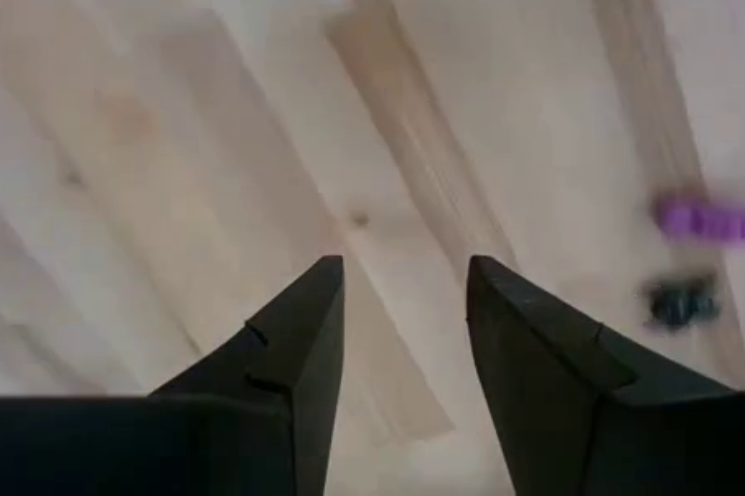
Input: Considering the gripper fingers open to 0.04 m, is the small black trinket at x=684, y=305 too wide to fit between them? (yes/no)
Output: No.
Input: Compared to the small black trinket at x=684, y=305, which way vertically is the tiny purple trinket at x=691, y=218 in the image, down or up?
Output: Up.
